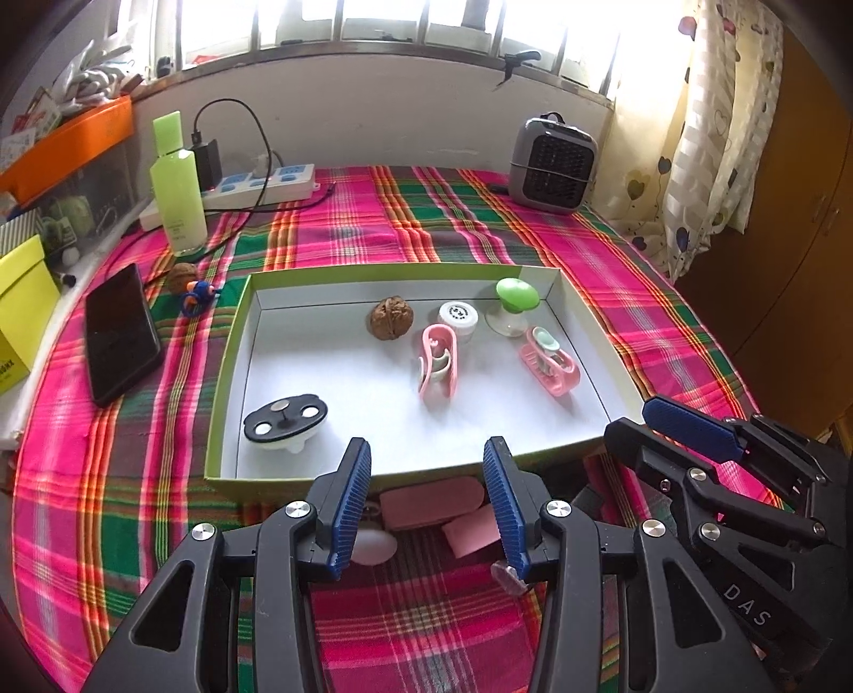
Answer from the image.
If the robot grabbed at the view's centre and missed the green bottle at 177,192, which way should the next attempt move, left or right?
left
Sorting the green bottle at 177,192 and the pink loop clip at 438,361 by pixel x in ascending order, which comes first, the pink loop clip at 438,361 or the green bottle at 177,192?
the green bottle
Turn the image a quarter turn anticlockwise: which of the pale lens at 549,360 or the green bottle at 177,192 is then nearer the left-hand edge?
the green bottle
